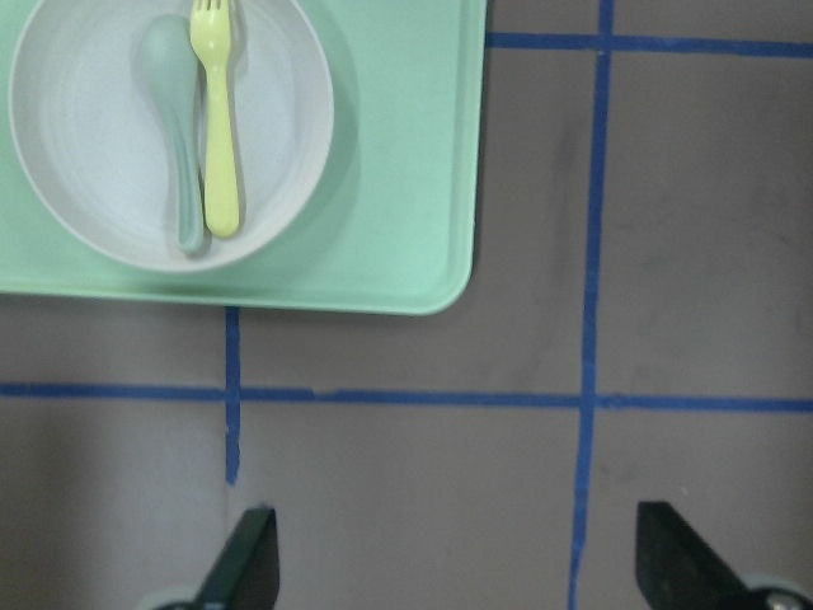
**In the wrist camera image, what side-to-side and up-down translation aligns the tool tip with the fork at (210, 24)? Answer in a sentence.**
Jog 138 mm left and 211 mm up.

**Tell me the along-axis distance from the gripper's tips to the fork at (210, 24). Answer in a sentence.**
That'd be 227 mm.

